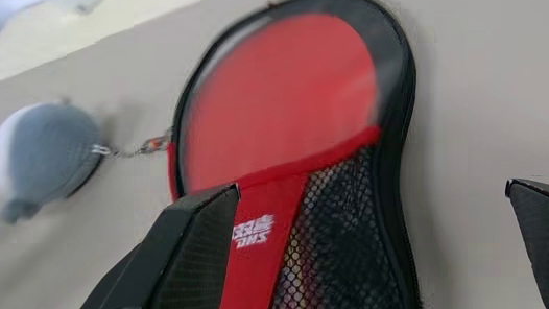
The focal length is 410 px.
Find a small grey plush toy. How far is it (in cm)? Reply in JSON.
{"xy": [49, 141], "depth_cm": 31.5}
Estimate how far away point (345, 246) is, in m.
0.197
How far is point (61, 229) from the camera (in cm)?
33.4
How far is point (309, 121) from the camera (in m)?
0.257
